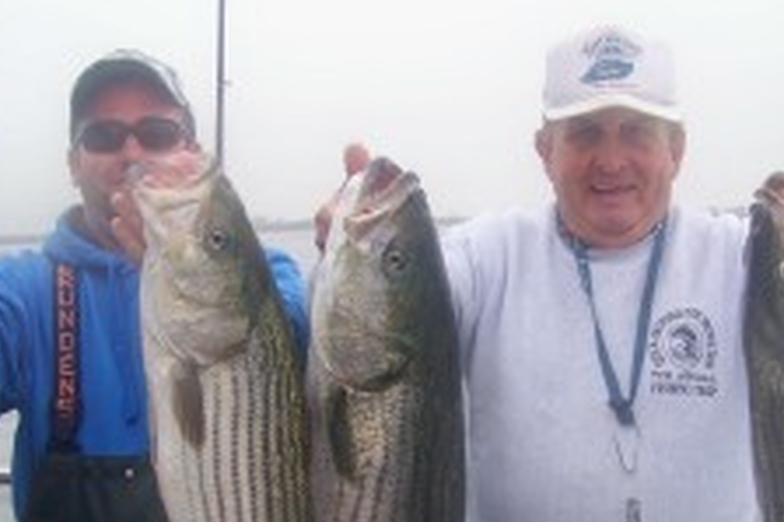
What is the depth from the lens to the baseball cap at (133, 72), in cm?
195.0
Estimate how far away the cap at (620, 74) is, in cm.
184.0
